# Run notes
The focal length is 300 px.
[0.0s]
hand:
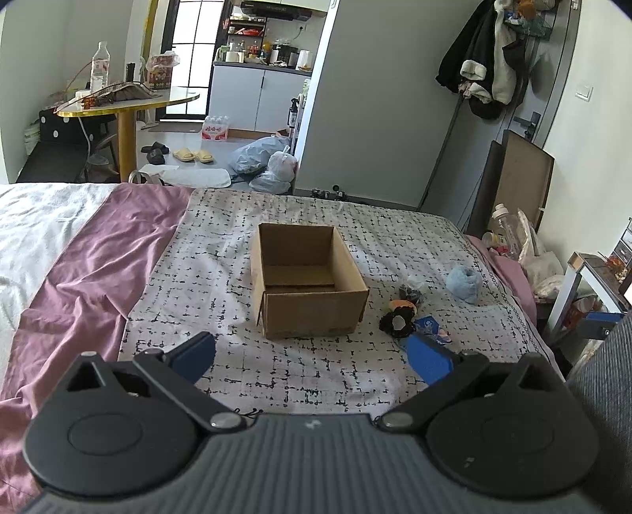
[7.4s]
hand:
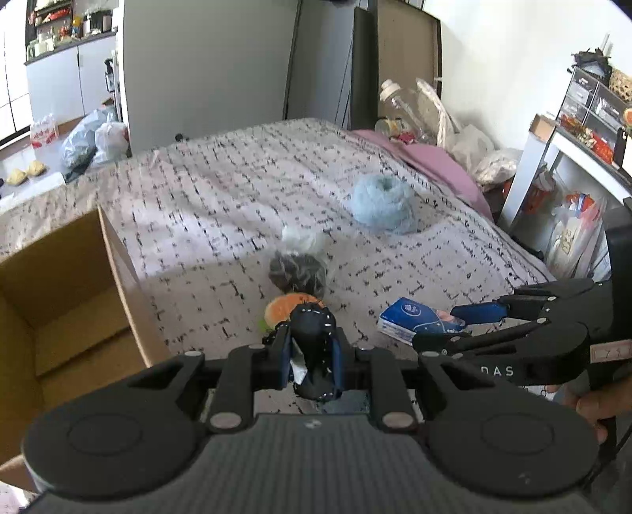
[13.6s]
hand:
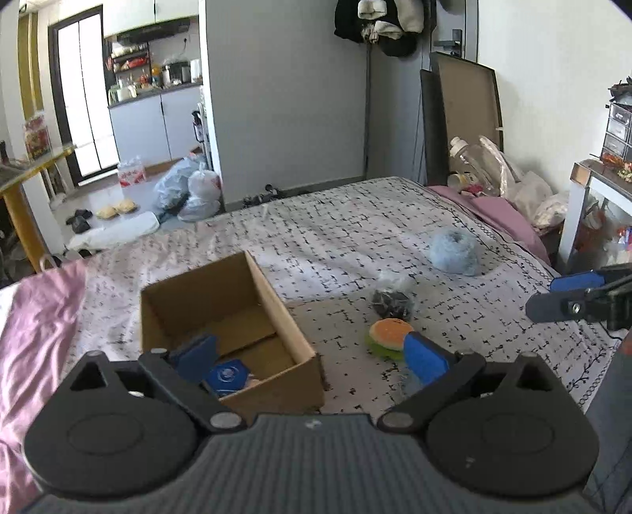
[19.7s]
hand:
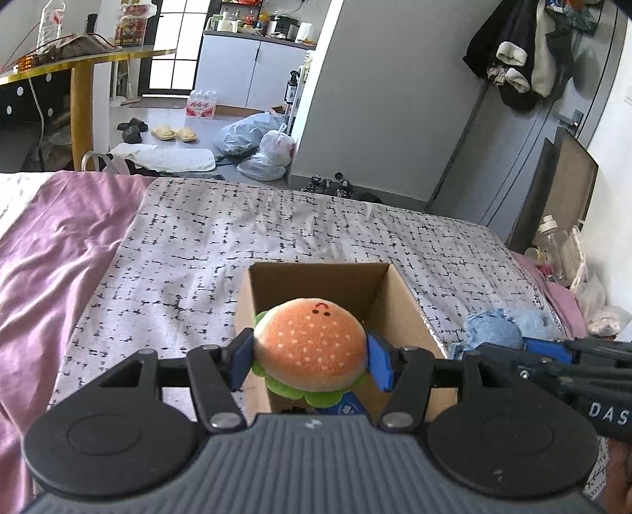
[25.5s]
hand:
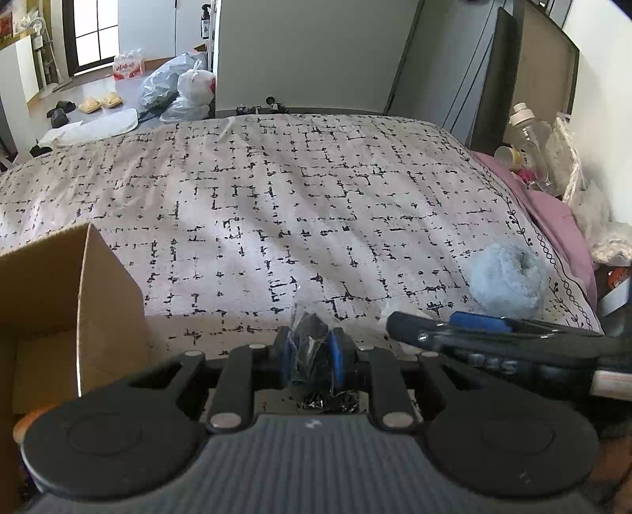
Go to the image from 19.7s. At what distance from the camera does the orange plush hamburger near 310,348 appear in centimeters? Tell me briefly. Close to 12.8 centimeters.
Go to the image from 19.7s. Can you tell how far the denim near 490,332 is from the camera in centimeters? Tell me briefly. 16.2 centimeters or so.
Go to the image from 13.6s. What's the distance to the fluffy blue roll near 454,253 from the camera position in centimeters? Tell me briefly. 46.8 centimeters from the camera.
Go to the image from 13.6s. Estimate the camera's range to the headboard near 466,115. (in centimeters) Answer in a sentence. It's roughly 83.7 centimeters from the lens.
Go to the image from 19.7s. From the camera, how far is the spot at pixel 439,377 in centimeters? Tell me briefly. 9.2 centimeters, roughly.
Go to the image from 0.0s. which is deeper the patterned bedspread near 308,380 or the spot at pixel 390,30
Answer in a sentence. The spot at pixel 390,30 sits farther back.
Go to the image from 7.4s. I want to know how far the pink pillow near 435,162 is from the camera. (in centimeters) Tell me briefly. Estimated at 61.6 centimeters.
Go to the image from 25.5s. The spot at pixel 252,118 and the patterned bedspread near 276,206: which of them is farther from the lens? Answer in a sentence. It's the spot at pixel 252,118.
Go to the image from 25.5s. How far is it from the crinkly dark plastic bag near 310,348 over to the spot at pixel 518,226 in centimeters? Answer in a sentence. I'd say 39.8 centimeters.
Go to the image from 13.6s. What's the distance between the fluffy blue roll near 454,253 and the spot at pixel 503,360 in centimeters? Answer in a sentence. I'd say 20.6 centimeters.
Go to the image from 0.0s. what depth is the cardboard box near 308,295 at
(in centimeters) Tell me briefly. About 41.8 centimeters from the camera.
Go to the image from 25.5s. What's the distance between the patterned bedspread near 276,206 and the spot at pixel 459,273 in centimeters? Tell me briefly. Straight line: 22.2 centimeters.
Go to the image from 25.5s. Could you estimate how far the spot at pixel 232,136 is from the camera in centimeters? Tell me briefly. Approximately 39.1 centimeters.
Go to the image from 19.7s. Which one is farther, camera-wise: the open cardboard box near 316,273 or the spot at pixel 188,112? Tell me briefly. Looks like the spot at pixel 188,112.
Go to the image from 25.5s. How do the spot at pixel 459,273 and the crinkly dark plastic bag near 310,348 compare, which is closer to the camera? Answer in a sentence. I'd say the crinkly dark plastic bag near 310,348.
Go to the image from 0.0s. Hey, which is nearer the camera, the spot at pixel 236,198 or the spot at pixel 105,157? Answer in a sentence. It looks like the spot at pixel 236,198 is nearer.
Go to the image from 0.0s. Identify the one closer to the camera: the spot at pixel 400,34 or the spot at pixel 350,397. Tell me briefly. The spot at pixel 350,397.
